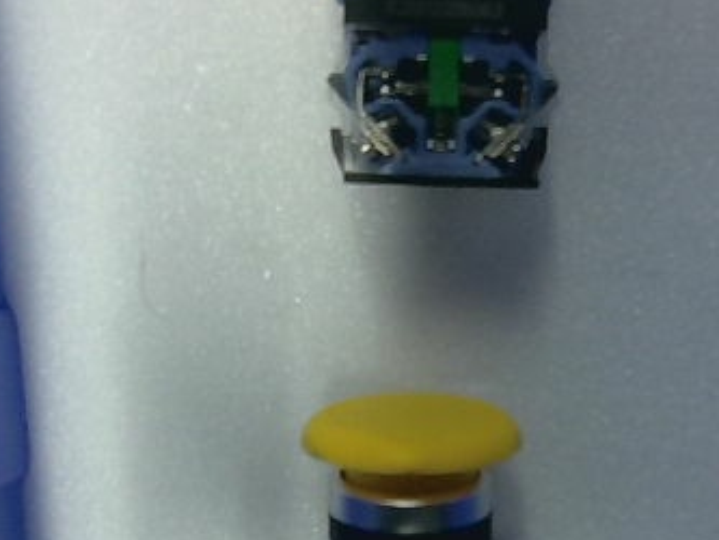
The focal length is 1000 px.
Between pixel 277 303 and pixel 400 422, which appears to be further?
pixel 277 303

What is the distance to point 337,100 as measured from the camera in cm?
18.0

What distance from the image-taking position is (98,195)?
0.208m

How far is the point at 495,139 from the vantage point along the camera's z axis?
0.568ft

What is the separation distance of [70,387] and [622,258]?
11.7cm

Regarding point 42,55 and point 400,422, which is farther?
point 42,55

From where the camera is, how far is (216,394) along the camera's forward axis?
0.686ft

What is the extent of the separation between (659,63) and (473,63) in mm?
50

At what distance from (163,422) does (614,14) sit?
0.123 m

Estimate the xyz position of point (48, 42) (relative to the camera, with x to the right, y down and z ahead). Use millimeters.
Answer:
(-61, -45, 207)

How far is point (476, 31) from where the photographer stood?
0.169 metres

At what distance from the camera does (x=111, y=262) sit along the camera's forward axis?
208 mm

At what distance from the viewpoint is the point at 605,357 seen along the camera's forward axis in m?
0.204

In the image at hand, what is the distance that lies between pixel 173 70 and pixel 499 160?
0.235 ft

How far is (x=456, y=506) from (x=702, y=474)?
64 millimetres

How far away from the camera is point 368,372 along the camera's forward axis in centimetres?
20.7

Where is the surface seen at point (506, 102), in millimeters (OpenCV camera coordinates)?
(25, -28, 172)

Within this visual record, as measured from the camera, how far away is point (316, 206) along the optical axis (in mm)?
206

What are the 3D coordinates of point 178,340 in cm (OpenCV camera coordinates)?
(-3.7, 1.5, 20.9)

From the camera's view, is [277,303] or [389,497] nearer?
[389,497]

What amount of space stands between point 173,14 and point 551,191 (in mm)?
83
